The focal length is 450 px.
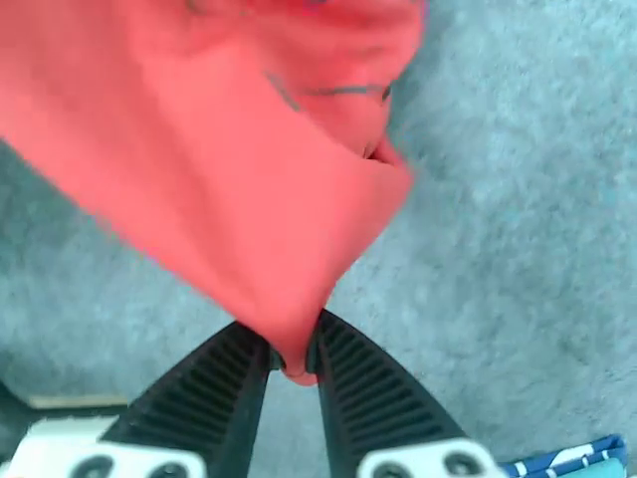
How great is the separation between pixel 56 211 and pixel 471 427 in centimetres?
27.4

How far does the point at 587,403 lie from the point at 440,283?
5.35 inches

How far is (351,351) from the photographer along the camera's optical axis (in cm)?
11.2

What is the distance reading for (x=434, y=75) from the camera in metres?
0.221

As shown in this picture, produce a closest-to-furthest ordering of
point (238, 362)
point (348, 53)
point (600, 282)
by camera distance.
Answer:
point (238, 362) < point (348, 53) < point (600, 282)

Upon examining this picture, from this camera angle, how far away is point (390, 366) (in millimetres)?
103

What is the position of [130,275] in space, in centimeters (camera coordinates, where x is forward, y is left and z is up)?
(24.1, 10.6, -1.9)

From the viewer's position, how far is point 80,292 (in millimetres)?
241

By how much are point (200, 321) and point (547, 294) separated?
0.659 feet

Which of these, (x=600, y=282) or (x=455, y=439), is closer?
(x=455, y=439)

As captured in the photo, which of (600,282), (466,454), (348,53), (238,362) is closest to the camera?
(466,454)

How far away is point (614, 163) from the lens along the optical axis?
0.242 meters

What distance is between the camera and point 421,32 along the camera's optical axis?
213 millimetres

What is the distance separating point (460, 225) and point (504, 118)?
59 millimetres

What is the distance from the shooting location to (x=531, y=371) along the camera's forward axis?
0.279 m

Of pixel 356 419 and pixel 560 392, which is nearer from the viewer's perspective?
pixel 356 419

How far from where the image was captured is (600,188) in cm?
24.6

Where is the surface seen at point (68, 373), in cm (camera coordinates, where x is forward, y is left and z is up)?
(25.6, 14.8, -7.6)

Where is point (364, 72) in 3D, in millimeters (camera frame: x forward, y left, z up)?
(196, -16, 73)

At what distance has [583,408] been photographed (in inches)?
11.46

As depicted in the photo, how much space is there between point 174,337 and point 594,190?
0.246 metres

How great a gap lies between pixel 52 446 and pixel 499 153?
292 mm

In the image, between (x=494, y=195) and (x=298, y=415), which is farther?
(x=298, y=415)
